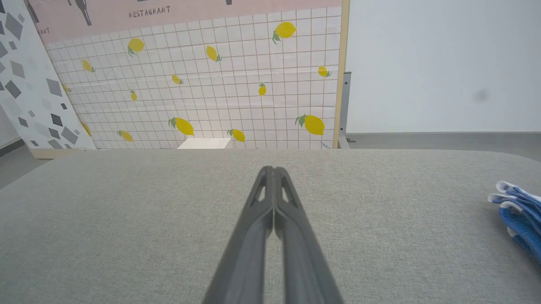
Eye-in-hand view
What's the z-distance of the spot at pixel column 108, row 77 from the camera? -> 0.949 m
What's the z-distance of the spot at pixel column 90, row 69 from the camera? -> 0.939 m
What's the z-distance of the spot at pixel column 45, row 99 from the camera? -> 1.060 m
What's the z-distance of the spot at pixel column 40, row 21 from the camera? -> 0.856 m
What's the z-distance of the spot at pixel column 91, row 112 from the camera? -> 1.061 m
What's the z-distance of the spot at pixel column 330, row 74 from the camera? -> 0.809 m
